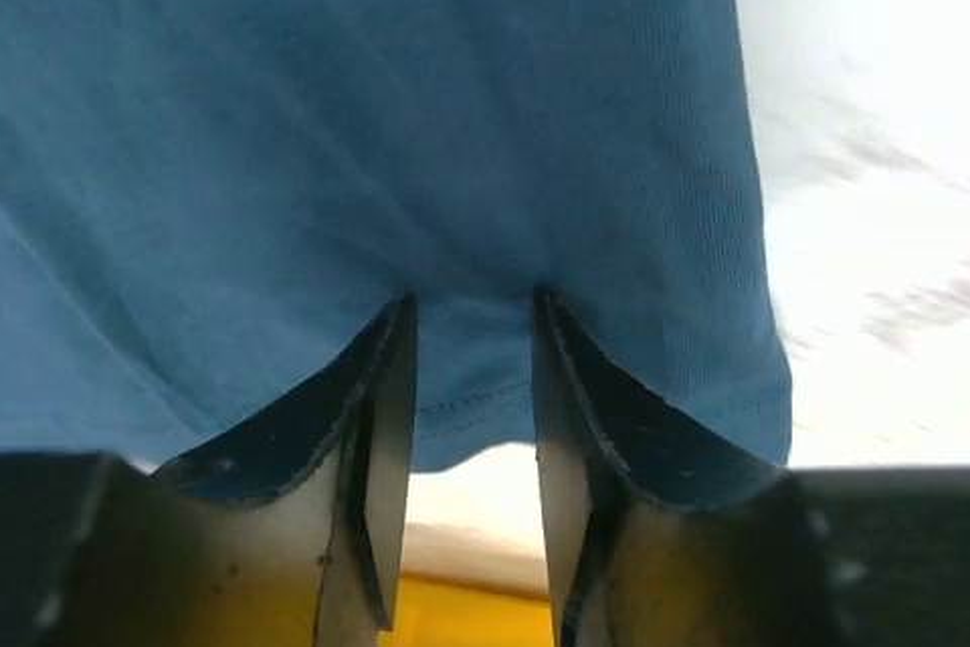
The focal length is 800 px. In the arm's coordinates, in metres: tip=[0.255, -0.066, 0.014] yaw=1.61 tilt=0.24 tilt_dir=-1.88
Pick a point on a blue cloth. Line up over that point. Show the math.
Blue cloth: at (237, 33)
Spot straight below the gripper: (471, 308)
Gap right in the image ≈ -0.035 m
Gap up in the image ≈ 0.055 m
Image right, in the arm's axes = (cos(yaw), sin(yaw)) = (cos(1.61), sin(1.61)) = (-0.039, 0.999)
Image up, in the arm's axes = (-sin(yaw), cos(yaw)) = (-0.999, -0.039)
Move = gap right * image right + gap up * image up = -0.035 * (-0.039, 0.999) + 0.055 * (-0.999, -0.039) = (-0.054, -0.037) m
Target = tip + move = (0.255, -0.066) + (-0.054, -0.037) = (0.201, -0.103) m
Distance to move = sqrt((-0.054)^2 + (-0.037)^2) = 0.065 m
Lined up already (within 0.02 m)? 0.065 >= 0.02, so no
